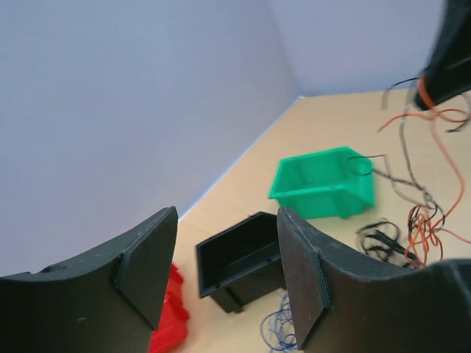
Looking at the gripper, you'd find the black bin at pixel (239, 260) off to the right in this shot.
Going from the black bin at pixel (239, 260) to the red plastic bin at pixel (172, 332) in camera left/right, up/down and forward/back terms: 10.7 centimeters left, 8.7 centimeters down and 10.2 centimeters back.
